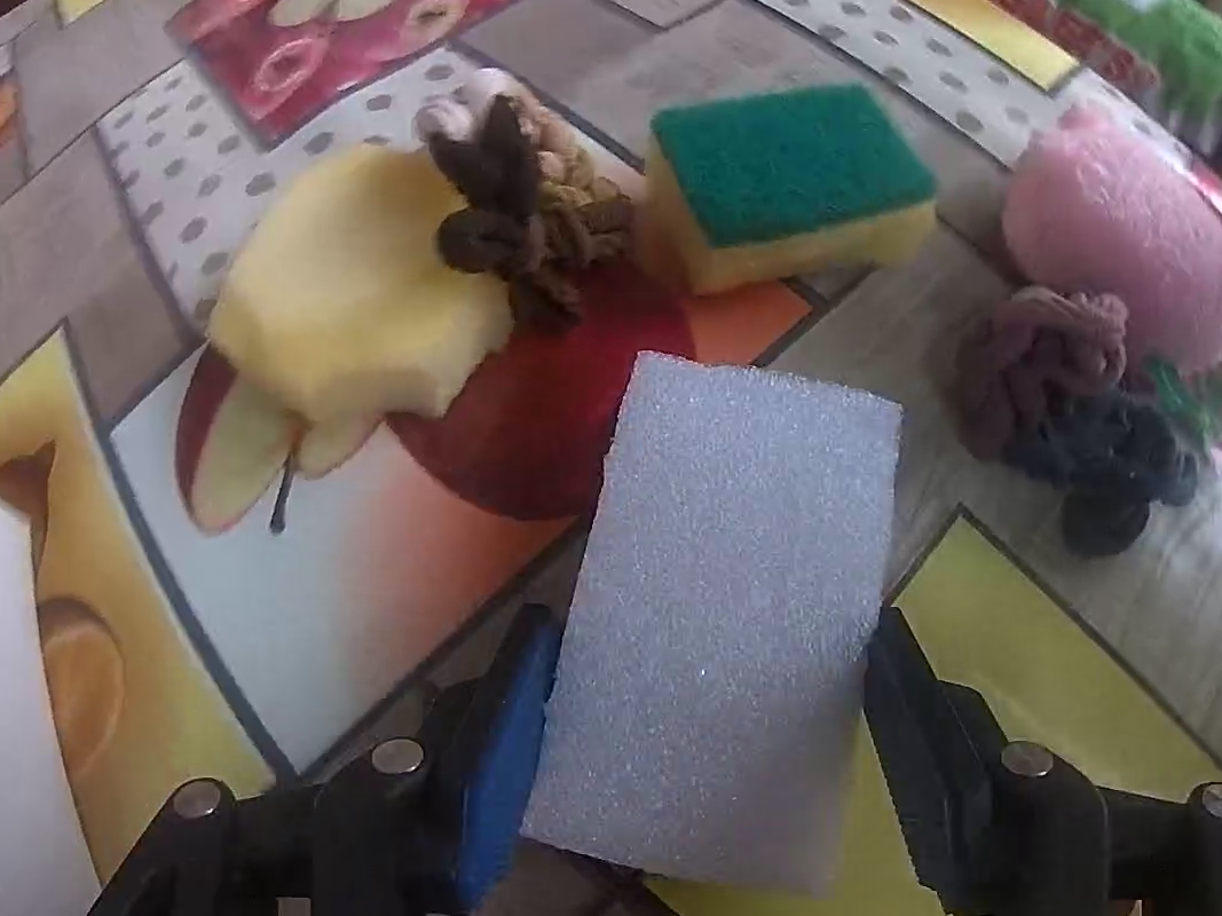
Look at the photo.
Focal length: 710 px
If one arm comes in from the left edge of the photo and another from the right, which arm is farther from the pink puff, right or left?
left
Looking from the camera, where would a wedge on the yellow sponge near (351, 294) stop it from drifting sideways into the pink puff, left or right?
right
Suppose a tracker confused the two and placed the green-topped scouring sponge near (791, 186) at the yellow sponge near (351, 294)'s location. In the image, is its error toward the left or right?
left
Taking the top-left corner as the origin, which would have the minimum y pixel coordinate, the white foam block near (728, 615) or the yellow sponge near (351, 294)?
the yellow sponge
